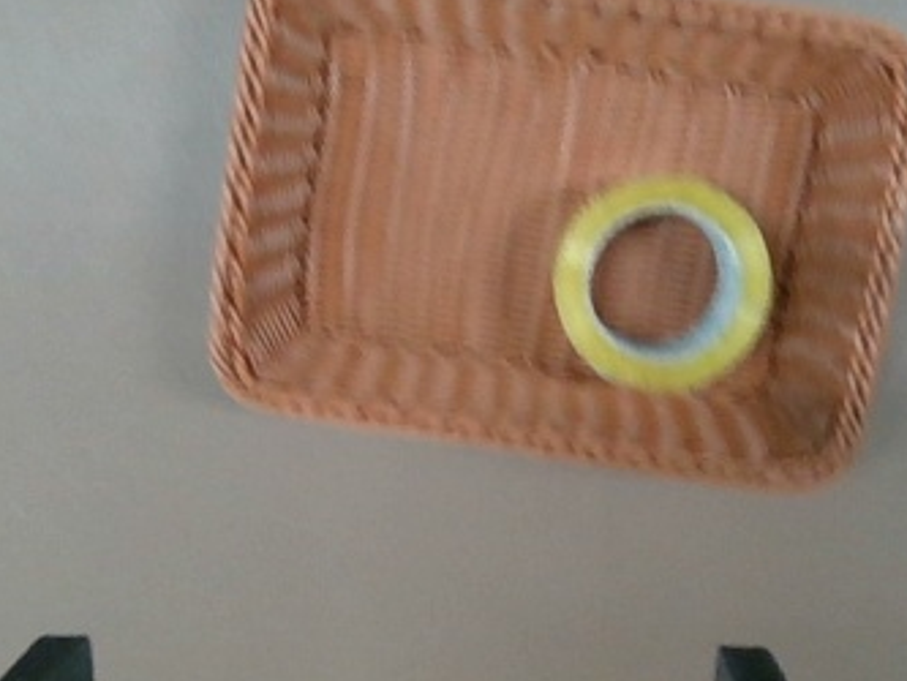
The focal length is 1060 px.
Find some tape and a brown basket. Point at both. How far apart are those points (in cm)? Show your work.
Tape: pixel (701, 355), depth ≈ 56.4 cm
Brown basket: pixel (437, 96), depth ≈ 59.3 cm
Gap across the image ≈ 20.2 cm
Depth gap = 59.3 - 56.4 = 2.9 cm
Total distance = sqrt(gap across the image^2 + depth gap^2) = sqrt(20.2^2 + 2.9^2) = 20.4 cm
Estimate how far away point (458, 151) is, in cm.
59.7
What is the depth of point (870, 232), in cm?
54.4
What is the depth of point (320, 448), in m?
0.620
